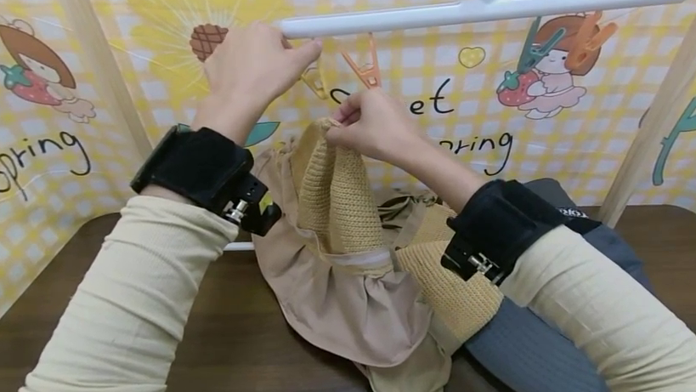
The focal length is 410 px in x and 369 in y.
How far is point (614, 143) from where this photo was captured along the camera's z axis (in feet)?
1.949

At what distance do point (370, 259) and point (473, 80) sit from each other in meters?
0.292

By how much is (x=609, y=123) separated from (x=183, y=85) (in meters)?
0.573

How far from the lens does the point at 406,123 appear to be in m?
0.336

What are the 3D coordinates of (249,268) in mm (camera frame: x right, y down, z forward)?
(-133, 109, 567)

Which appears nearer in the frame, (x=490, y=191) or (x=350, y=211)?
(x=490, y=191)

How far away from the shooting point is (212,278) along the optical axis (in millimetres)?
558

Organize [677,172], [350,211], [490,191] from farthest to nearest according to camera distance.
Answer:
[677,172]
[350,211]
[490,191]

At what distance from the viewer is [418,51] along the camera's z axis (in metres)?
0.481

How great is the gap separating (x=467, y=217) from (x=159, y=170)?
20.3 cm

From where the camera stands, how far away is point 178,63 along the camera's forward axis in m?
0.487

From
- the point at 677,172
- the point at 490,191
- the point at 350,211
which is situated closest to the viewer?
the point at 490,191

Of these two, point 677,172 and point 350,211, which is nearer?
point 350,211

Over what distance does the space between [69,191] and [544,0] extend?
70.8 cm

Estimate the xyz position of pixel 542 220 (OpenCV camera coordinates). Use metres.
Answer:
(0.127, 0.018, 0.264)

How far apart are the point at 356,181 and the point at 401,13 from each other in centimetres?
17.5

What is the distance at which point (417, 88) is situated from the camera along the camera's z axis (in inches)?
20.28

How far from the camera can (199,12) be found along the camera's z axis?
1.442 feet

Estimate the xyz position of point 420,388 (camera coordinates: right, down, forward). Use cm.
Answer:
(7.5, 21.8, 41.8)

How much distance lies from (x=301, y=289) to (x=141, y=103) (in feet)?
1.046

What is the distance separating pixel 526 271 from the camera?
26.6 centimetres

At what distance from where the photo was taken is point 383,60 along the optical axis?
18.97 inches
